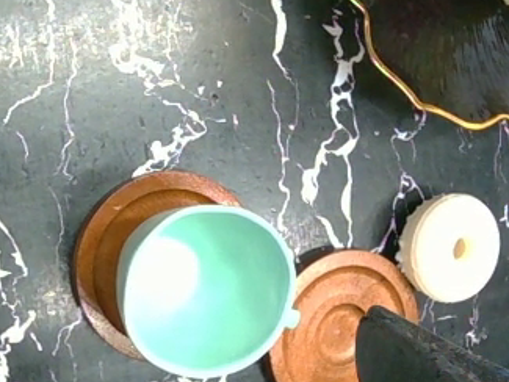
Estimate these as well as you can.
Prompt: An instruction says 'move ___ from the teal cup to reach the donut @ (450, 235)' in the camera's view. Which word would make it wrong, left or right?
Response: Left.

Prompt: A person stands across from the camera looking straight at it. To that person, is the donut on the right or left side of the teal cup?
Response: Left.

